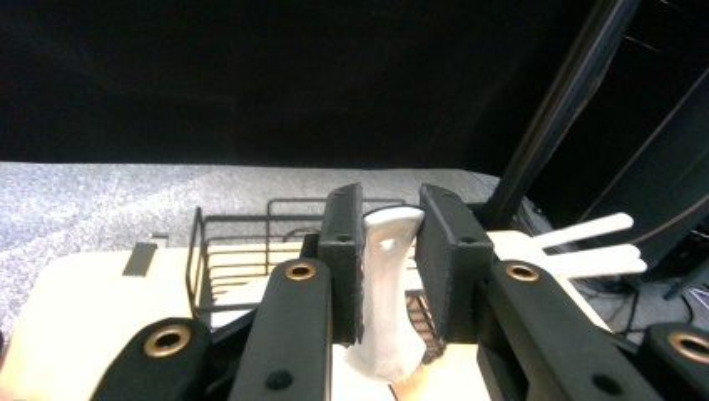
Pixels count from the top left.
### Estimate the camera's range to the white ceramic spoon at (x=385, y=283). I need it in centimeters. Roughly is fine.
11 centimeters from the camera.

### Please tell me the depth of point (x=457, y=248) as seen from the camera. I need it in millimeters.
Depth: 75 millimeters.

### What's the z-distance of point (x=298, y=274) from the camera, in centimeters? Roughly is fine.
About 7 centimeters.

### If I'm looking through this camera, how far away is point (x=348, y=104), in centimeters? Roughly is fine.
The camera is 120 centimeters from point (x=348, y=104).

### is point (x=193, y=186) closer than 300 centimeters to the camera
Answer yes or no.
Yes.

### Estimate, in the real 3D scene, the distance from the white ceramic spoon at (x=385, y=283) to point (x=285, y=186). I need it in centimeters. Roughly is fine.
Best guess: 139 centimeters.

